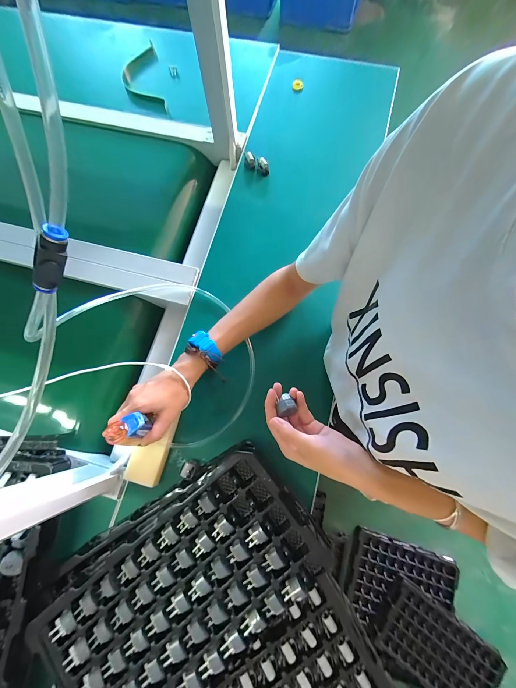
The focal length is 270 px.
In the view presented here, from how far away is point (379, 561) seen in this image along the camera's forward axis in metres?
1.016

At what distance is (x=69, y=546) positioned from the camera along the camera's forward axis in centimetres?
43.3

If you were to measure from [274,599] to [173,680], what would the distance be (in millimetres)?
149

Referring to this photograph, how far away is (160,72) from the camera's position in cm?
63.9

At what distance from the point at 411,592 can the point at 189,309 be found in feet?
4.118

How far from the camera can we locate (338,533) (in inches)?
40.78

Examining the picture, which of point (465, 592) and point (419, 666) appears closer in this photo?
point (419, 666)

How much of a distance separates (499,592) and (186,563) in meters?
1.389

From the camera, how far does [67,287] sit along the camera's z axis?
0.534 meters

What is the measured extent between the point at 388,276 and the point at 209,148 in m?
0.574

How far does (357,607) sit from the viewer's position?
98.1 cm

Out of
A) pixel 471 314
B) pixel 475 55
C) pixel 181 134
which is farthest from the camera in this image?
pixel 475 55

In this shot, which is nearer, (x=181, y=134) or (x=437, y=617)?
(x=181, y=134)

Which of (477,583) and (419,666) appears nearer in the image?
(419,666)

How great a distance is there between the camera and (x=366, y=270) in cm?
30.2

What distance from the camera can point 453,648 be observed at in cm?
91.0

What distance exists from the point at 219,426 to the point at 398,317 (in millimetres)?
323

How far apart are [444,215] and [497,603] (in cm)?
156.4

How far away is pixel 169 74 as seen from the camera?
25.40 inches

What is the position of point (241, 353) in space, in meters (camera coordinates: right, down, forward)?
(-0.028, 0.016, 0.470)

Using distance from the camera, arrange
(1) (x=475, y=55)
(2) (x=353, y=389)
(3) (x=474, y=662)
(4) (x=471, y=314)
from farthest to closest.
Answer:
(1) (x=475, y=55), (3) (x=474, y=662), (2) (x=353, y=389), (4) (x=471, y=314)

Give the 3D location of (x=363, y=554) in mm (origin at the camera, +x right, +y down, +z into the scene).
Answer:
(394, 791, 1014)

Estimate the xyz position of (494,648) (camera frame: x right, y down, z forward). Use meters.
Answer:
(0.816, 1.054, 0.934)
